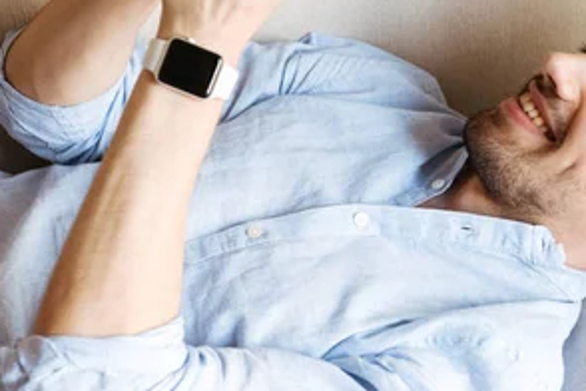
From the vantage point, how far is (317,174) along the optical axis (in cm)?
129

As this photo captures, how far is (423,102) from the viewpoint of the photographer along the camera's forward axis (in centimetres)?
139

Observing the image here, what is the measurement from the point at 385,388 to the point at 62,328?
32 cm

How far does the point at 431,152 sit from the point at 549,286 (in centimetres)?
21

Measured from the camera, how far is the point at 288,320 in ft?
3.86

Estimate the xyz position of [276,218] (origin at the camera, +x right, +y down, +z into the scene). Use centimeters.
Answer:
(-2, 3, 124)

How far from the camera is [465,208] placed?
1.30m

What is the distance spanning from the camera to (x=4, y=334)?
118 cm

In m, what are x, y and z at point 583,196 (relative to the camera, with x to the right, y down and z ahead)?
(0.32, 0.00, 1.23)

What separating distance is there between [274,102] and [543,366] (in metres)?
0.44

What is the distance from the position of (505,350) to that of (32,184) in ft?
1.90

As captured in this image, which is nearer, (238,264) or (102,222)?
(102,222)

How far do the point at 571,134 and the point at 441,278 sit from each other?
8.5 inches

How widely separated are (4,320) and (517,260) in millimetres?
553

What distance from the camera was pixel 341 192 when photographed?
128cm

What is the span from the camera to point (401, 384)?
1112 millimetres

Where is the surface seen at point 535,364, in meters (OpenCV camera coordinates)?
(0.25, 0.17, 1.16)

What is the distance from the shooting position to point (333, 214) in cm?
124

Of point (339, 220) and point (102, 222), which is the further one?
point (339, 220)

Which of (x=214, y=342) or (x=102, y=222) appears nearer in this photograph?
(x=102, y=222)

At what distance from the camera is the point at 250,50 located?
1362 mm
